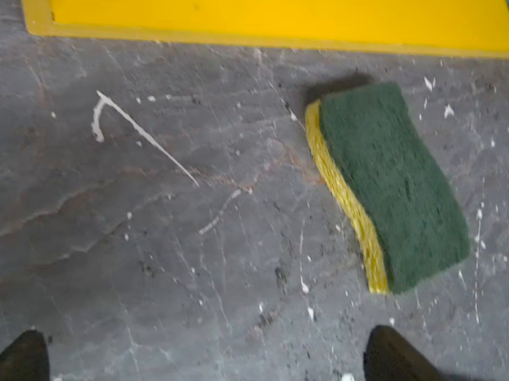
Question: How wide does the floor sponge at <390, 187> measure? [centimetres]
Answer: about 6.6 centimetres

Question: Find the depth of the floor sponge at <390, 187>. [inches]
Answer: about 8.6 inches

